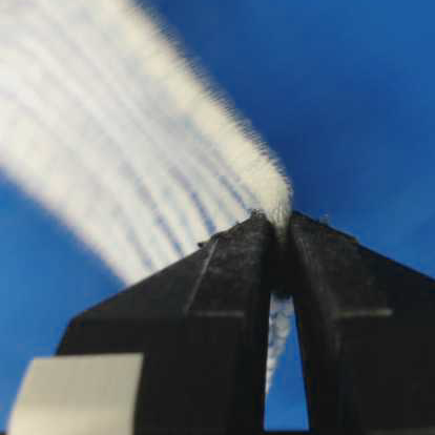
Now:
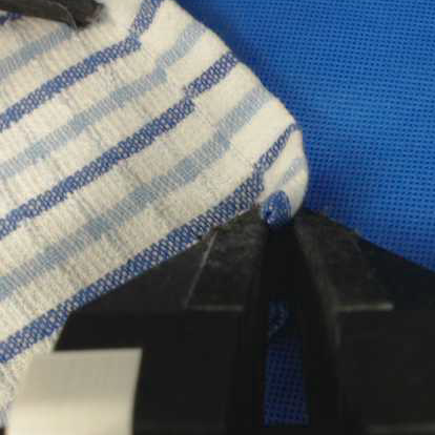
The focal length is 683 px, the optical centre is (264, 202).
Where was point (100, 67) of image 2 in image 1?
out of view
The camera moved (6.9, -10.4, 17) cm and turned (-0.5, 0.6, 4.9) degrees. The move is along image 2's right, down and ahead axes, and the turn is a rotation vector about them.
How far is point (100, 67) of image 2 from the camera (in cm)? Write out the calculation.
Same point in image 1: out of view, so can't triangulate
Depth by eye ≈ 17.0 cm
